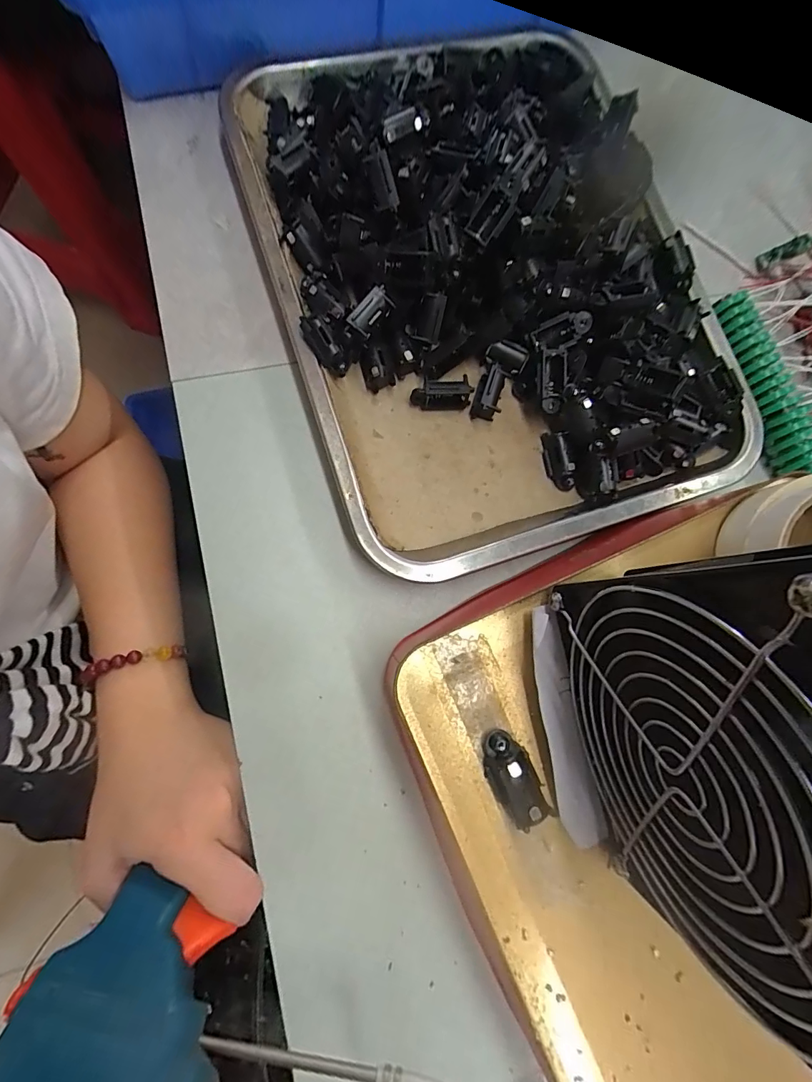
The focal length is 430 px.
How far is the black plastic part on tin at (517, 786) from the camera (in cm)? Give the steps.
Endpoints: (488, 731), (536, 826)
Real span ≈ 4.2 cm
Span in the image = sqrt((536 - 488)^2 + (826 - 731)^2) = 106 px
Distance from the camera = focal length * real span / span in the image = 430 * 4.2 / 106 = 17.0 cm
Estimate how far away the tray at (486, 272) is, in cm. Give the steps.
Endpoints: (410, 48), (576, 541)
Real span ≈ 31.2 cm
Span in the image = sqrt((576 - 410)^2 + (541 - 48)^2) = 520 px
Distance from the camera = focal length * real span / span in the image = 430 * 31.2 / 520 = 25.8 cm
